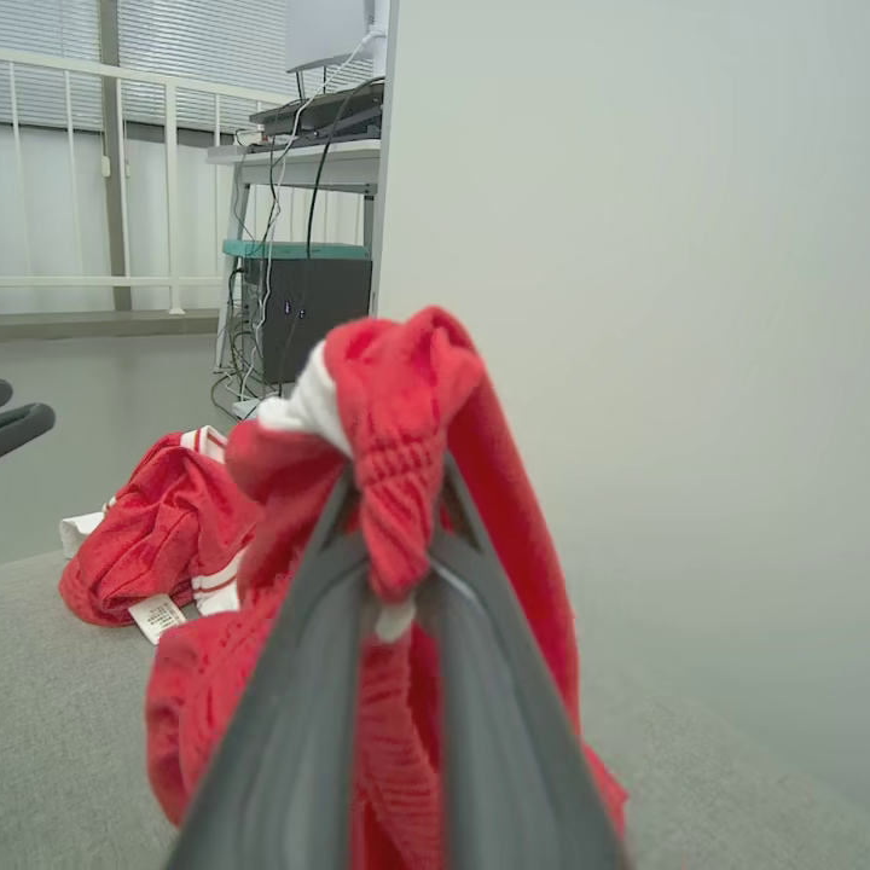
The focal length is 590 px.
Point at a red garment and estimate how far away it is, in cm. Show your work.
Pixel: (177, 523)
Opposite edges: (108, 508), (198, 575)
Apparent size = √((198 − 108)² + (575 − 508)²) = 112 px
Real size ≈ 7.3 cm
Depth = focal length × real size ÷ apparent size = 590 × 7.3 ÷ 112 = 38.5 cm
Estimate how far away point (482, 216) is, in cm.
80.2
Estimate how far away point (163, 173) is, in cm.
258.2
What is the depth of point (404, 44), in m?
0.878
